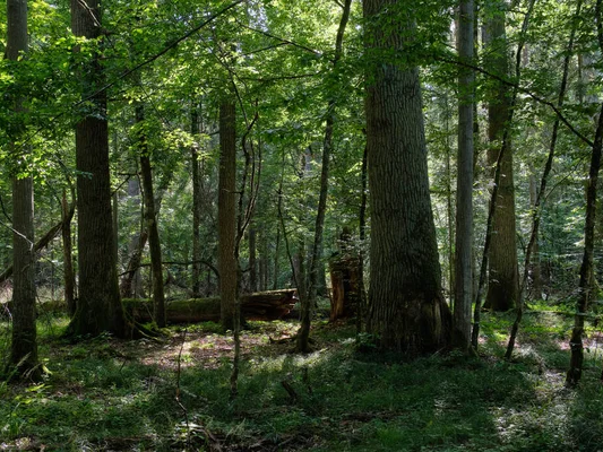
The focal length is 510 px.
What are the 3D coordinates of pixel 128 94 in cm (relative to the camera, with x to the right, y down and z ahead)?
(-334, -254, 992)

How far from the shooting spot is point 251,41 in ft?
35.1

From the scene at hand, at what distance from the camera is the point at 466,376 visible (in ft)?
22.1

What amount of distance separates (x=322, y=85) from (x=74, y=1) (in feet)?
22.3

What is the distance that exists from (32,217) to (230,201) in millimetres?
6259

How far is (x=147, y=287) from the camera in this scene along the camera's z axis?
22334 millimetres

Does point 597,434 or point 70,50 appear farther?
point 70,50

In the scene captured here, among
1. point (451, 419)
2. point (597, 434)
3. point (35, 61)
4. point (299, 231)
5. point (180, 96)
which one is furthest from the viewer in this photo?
point (299, 231)

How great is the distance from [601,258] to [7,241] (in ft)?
78.8

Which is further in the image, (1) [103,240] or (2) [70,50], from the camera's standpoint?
(1) [103,240]

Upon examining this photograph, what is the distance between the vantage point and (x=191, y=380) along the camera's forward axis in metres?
7.45

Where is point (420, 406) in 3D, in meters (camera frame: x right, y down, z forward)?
(1.37, 2.07, 5.86)

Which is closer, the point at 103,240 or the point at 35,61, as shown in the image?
the point at 35,61

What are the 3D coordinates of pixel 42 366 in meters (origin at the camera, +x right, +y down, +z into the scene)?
(-3.63, 1.97, 7.22)

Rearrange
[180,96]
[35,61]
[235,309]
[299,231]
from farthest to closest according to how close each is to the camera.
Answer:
1. [299,231]
2. [180,96]
3. [35,61]
4. [235,309]

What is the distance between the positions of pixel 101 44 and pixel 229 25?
2.64 metres

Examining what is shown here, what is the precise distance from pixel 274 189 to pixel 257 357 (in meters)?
10.2

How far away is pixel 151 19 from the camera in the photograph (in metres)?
9.62

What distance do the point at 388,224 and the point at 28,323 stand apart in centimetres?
558

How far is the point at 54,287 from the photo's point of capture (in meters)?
26.3

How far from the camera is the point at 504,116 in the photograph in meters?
8.78

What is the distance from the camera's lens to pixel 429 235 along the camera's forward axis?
8599mm

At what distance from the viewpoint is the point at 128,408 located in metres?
5.83
